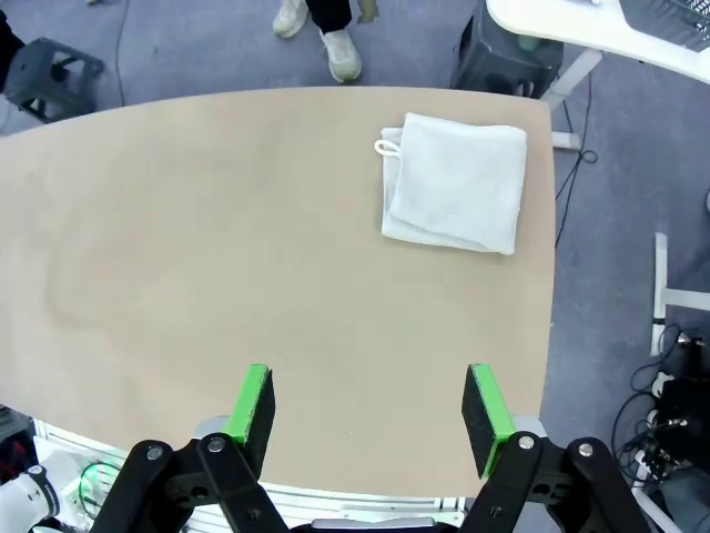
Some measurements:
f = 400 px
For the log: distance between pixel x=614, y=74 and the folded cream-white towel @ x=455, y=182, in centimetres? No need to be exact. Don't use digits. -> one hundred forty-nine centimetres
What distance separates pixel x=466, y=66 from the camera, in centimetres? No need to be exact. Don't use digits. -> one hundred eleven centimetres
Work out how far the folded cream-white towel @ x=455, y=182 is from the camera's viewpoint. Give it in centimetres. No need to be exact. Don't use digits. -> fifty centimetres
